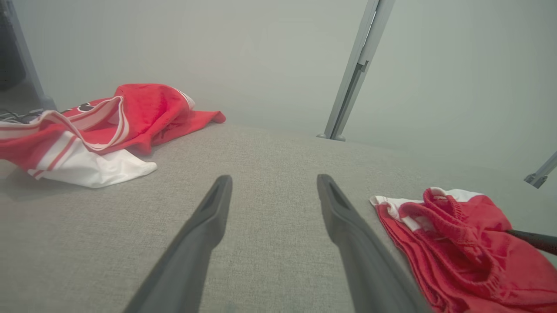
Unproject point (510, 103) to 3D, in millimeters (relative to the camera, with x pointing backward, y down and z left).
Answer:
(-710, -171, -814)

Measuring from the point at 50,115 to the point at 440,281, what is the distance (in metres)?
0.393

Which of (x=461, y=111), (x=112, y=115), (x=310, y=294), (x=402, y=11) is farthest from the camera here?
(x=461, y=111)

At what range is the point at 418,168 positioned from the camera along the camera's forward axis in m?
0.415

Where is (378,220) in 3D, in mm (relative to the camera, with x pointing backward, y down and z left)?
(-264, 84, -124)

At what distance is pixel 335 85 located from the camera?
27.10 inches

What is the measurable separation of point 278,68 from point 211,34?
20.9cm

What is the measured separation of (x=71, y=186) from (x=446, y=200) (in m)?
0.422

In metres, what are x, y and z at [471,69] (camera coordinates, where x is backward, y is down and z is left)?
(-0.657, -0.265, -0.618)

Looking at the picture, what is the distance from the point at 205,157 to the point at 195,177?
0.045 metres

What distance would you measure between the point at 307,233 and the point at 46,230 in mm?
245

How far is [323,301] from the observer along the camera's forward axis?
0.584ft

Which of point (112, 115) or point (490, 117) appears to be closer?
point (112, 115)

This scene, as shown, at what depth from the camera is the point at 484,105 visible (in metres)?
0.717

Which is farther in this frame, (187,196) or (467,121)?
(467,121)

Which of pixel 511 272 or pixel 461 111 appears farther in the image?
pixel 461 111

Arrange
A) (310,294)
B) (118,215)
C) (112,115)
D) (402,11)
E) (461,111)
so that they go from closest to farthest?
(310,294) → (118,215) → (112,115) → (402,11) → (461,111)

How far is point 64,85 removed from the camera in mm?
658

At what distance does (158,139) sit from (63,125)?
0.382ft

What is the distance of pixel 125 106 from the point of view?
0.286 m

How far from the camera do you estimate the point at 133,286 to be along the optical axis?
0.162 m

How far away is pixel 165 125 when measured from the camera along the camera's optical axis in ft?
1.002

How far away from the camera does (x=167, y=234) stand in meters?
0.201
